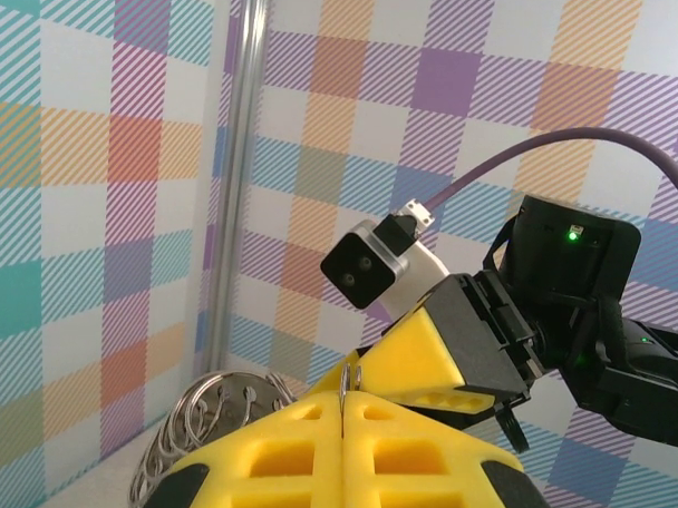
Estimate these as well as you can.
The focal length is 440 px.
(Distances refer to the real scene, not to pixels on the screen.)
The distance from point 500,121 to point 593,381 is 46cm.
From the lens, point 500,121 is about 62cm away.
Seen from the camera, point 100,153 lies at a depth of 55cm.
Measured from the camera, point 241,234 is 84cm away.
From the lens, point 361,135 is about 71cm away.
The z-distance from the camera to point 593,381 is 26cm.
